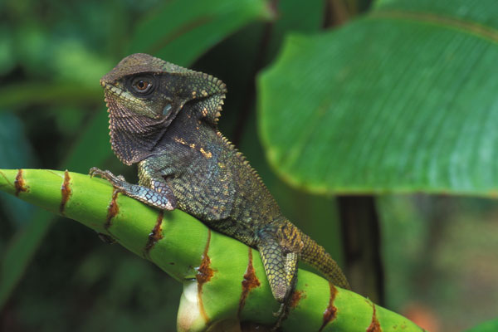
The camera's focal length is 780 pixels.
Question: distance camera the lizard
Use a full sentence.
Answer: The camera depth at the lizard is 28.9 cm.

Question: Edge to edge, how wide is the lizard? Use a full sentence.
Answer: The lizard has a width of 3.5 cm.

